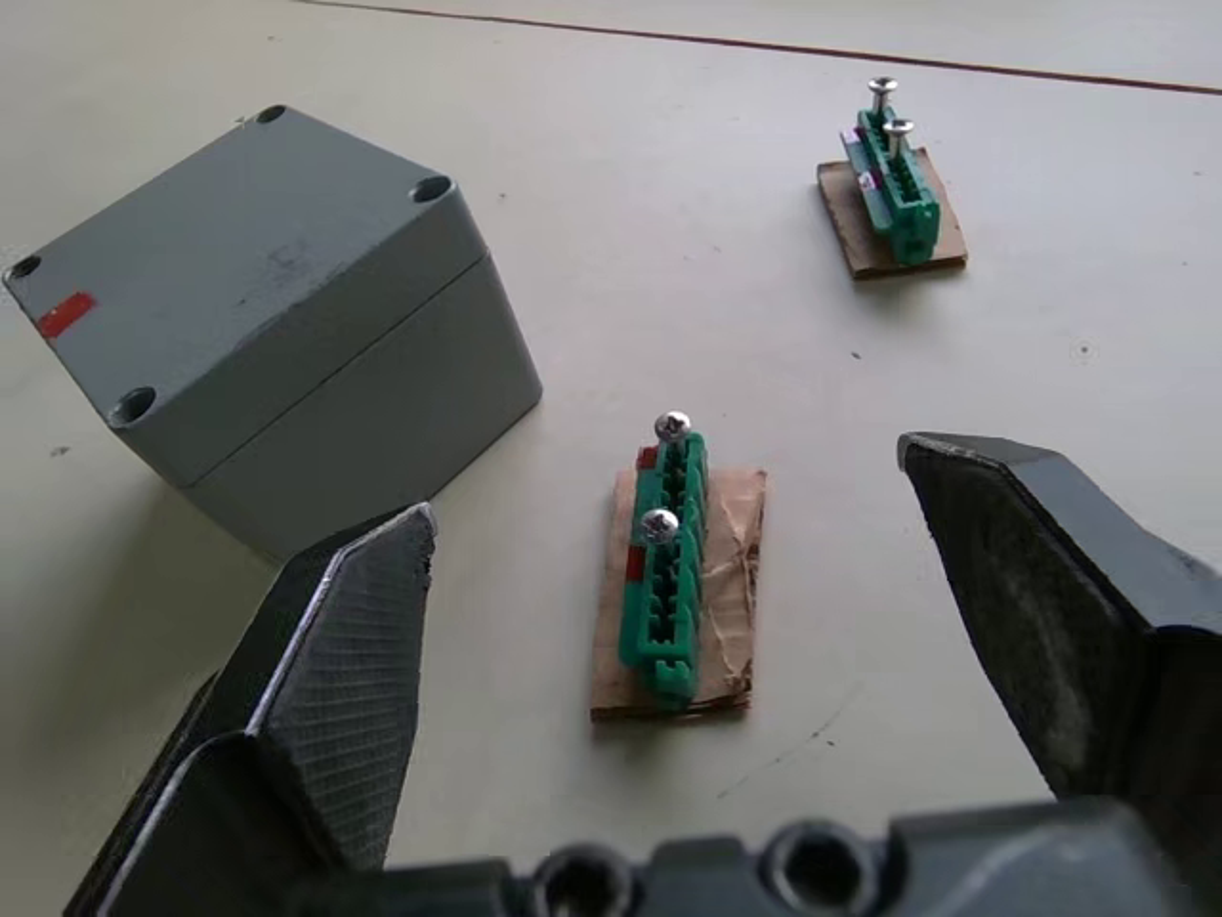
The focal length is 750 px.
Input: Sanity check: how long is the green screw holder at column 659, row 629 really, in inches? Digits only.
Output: 2.0
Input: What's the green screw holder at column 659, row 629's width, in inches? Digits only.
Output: 0.5
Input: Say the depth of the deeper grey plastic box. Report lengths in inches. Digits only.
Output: 4.7
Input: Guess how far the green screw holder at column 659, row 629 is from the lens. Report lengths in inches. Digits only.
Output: 4.8
